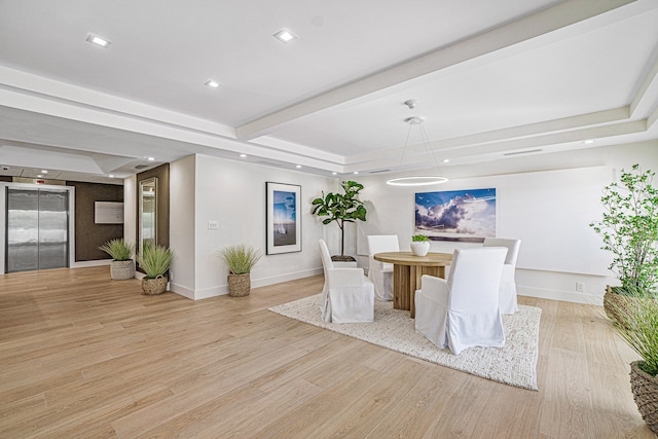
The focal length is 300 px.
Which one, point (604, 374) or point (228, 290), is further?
point (228, 290)

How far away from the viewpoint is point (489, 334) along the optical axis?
3.11 m

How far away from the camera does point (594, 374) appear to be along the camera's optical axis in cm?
252

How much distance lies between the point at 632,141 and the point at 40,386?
719 cm

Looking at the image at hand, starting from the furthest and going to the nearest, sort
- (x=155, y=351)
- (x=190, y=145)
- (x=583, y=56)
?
(x=190, y=145) → (x=155, y=351) → (x=583, y=56)

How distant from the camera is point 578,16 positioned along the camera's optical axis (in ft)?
6.06

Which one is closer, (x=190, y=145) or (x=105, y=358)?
(x=105, y=358)

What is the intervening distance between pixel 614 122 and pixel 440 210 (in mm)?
2828

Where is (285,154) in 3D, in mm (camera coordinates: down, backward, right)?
(-1160, -5422, -783)

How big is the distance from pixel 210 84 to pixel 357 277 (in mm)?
2683

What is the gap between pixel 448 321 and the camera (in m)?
2.96

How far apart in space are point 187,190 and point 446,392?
4692 mm

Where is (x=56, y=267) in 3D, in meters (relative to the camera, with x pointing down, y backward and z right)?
(1.28, -8.00, -7.21)

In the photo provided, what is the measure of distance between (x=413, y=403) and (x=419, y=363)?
64 centimetres

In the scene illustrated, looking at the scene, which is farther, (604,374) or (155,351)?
(155,351)

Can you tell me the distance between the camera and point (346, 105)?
10.1 feet

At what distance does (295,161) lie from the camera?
566 centimetres

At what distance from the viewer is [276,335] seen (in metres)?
3.37

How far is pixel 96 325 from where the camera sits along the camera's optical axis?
3.74m

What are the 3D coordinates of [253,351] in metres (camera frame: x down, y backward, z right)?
(1.30, -2.99, -0.75)

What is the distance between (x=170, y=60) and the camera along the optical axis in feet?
8.36

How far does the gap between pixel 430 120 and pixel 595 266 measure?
11.1ft

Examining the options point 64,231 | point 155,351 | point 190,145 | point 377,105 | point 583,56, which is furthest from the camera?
point 64,231
